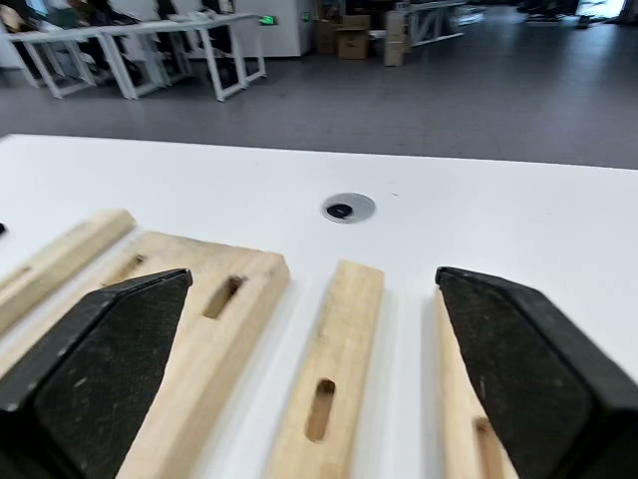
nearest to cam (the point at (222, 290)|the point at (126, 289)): point at (126, 289)
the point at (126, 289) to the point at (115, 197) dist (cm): 35.4
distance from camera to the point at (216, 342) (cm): 17.8
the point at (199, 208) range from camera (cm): 33.5
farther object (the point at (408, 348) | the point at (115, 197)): point at (115, 197)
